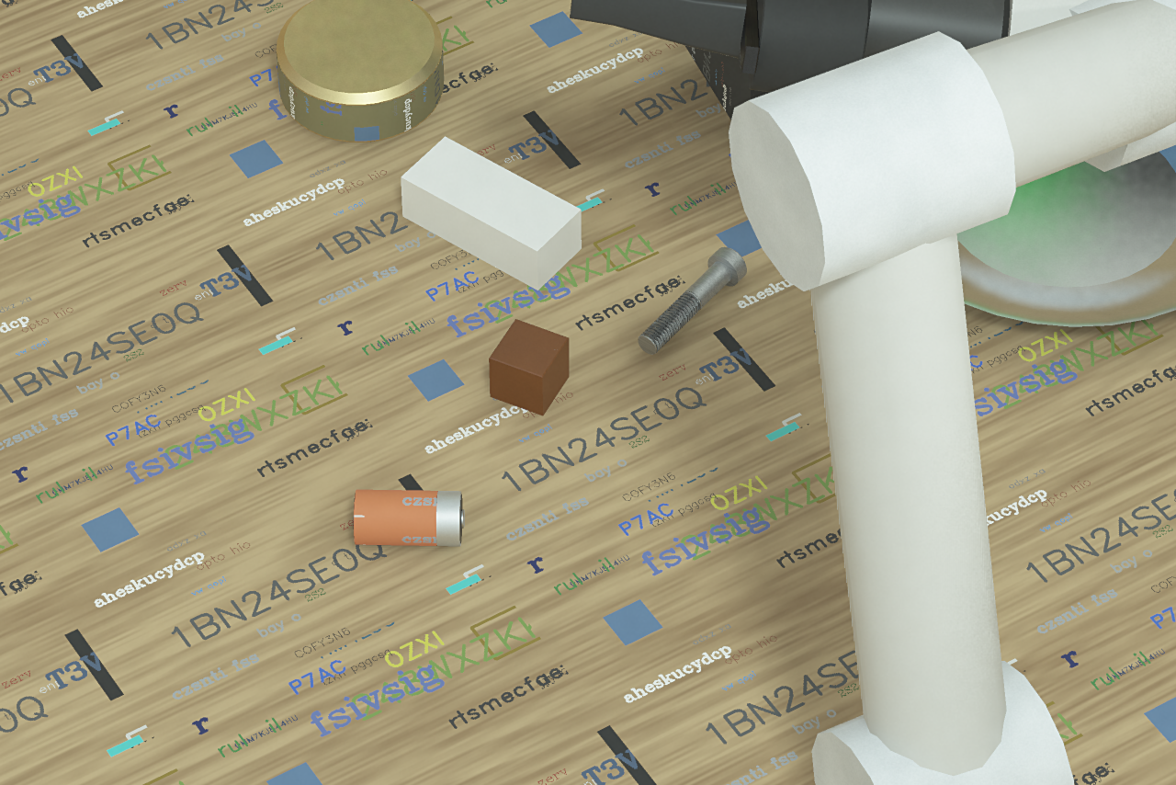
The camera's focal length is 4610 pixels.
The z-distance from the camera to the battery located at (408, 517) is 2.16 metres.
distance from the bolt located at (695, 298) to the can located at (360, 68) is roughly 0.22 metres
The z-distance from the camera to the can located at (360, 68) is 2.34 metres.
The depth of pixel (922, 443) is 1.76 metres.
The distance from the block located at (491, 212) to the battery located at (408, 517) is 0.20 metres.
